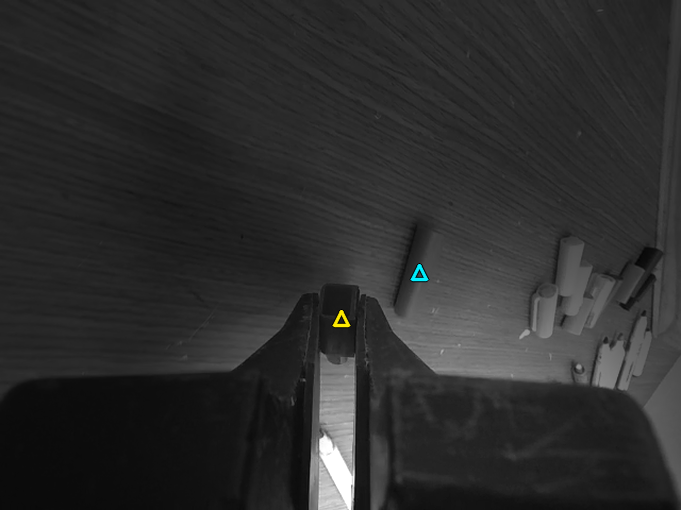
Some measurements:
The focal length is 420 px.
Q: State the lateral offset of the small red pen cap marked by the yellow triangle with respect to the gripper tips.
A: 2 mm to the right
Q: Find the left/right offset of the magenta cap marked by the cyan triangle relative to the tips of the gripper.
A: 34 mm to the right
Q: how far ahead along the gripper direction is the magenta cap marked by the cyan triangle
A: About 21 mm
